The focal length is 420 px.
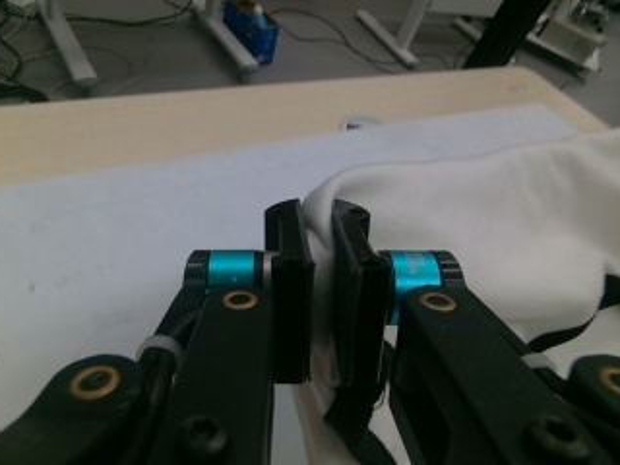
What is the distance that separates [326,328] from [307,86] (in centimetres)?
32.8

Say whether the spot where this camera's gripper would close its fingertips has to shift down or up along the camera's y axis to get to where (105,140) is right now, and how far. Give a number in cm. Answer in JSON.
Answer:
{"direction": "up", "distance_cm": 6.2}

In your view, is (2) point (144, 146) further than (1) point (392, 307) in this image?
Yes

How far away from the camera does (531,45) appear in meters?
2.673

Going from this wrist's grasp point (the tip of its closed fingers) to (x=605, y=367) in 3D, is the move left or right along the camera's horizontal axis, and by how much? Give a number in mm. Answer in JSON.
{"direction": "right", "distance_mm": 41}

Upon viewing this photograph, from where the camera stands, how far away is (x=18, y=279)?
17.5 centimetres

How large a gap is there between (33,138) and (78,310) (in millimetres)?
137

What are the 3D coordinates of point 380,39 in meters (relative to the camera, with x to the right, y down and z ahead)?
(0.355, -0.981, 2.170)

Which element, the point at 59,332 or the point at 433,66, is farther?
the point at 433,66

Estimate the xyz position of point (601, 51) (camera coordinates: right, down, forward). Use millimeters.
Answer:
(2035, -1272, 3110)

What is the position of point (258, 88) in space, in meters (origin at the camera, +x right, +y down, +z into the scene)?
(-0.045, -0.125, 0.361)

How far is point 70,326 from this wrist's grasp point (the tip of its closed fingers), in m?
0.123

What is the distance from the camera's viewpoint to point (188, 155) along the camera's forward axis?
258 mm

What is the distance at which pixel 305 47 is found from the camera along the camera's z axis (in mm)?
1919

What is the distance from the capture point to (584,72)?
2.682 m

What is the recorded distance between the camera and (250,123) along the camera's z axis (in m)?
0.323

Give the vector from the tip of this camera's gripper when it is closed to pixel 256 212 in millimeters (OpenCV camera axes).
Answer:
(-32, -14, 132)

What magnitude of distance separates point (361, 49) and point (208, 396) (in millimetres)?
2225

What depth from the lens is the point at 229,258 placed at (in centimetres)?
8.8

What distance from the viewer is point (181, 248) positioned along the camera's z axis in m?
0.211

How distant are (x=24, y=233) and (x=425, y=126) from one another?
1.002ft

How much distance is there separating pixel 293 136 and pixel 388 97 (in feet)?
0.447

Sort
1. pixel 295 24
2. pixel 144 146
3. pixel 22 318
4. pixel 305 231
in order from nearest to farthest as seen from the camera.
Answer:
1. pixel 305 231
2. pixel 22 318
3. pixel 144 146
4. pixel 295 24

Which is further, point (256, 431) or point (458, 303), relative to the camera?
point (458, 303)

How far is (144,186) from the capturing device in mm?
230

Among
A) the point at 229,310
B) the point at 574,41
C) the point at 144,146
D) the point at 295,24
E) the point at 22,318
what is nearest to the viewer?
the point at 229,310

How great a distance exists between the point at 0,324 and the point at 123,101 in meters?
0.192
